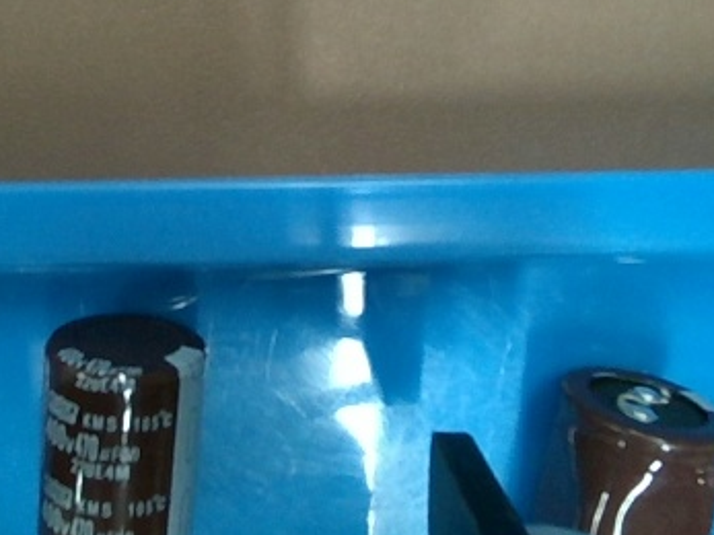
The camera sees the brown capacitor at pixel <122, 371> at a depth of 13.4 cm.
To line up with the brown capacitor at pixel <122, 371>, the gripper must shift left.
